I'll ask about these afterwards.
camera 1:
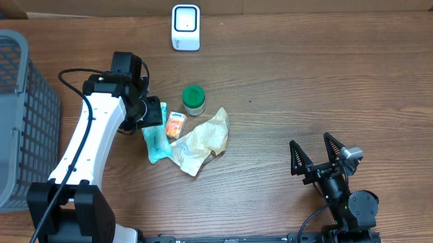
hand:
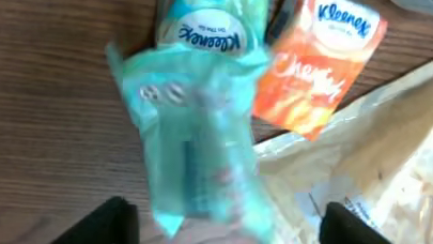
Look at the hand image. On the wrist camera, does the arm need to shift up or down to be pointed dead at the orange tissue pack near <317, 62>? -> It's up.
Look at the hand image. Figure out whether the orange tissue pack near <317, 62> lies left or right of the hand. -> Right, as far as I can tell.
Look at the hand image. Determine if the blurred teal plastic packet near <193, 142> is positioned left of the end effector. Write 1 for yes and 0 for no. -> 1
